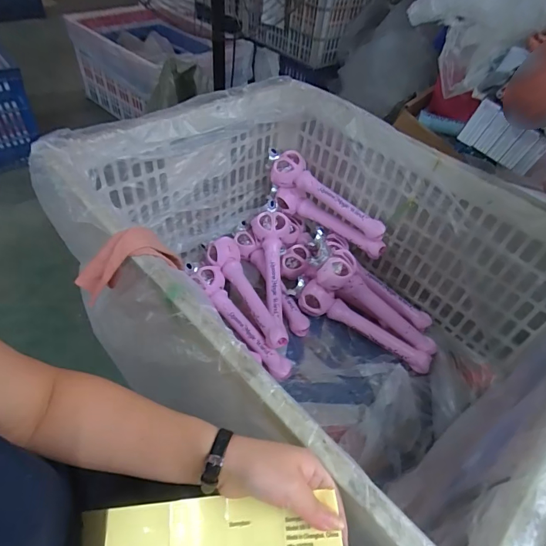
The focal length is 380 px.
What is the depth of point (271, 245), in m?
0.91
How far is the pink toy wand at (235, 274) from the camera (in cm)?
92.5
